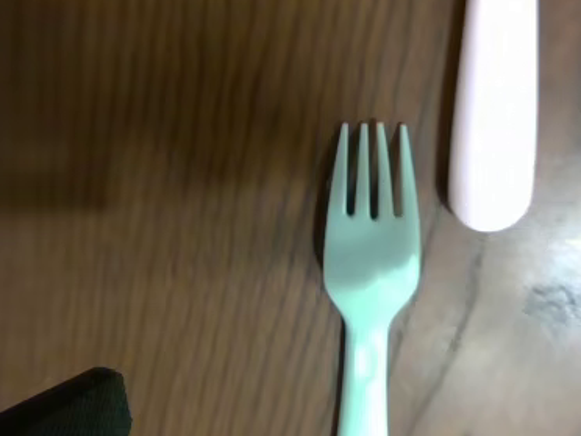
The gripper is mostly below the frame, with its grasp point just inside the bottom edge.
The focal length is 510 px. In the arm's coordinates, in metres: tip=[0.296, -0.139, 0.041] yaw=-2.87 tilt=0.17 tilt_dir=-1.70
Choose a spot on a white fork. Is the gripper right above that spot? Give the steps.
White fork: at (370, 246)
Going straight down, the gripper lands at: (350, 314)
Error right in the picture ≈ 0.005 m
Error up in the picture ≈ 0.019 m
Picture right, in the arm's axes = (cos(yaw), sin(yaw)) = (cos(-2.87), sin(-2.87)) = (-0.963, -0.268)
Picture up, in the arm's axes = (-sin(yaw), cos(yaw)) = (0.268, -0.963)
Move = error right × picture right + error up × picture up = 0.005 × (-0.963, -0.268) + 0.019 × (0.268, -0.963) = (0.000, -0.020) m
Goal = tip + move = (0.296, -0.139) + (0.000, -0.020) = (0.296, -0.159) m
Distance to move = √(0.000² + (-0.020)²) = 0.02000 m
Lined up (within 0.02 m)? 0.02000 ≥ 0.02, so no
